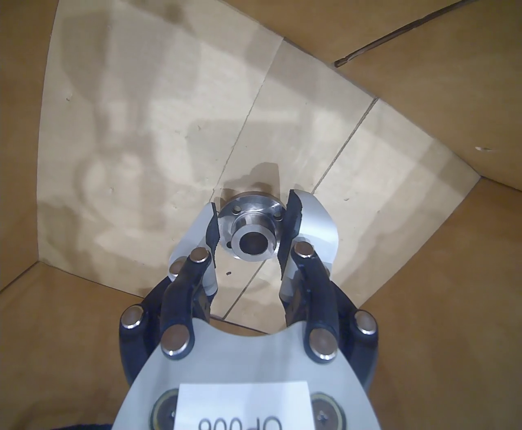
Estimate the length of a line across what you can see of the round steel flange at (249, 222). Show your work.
True size ≈ 4.5 cm
Edge pixels: (244, 260), (254, 192)
Apparent size = √((254 − 244)² + (260 − 192)²) = 69 px
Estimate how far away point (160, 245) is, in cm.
14.9
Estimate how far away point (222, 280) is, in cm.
16.6
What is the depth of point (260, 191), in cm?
13.1
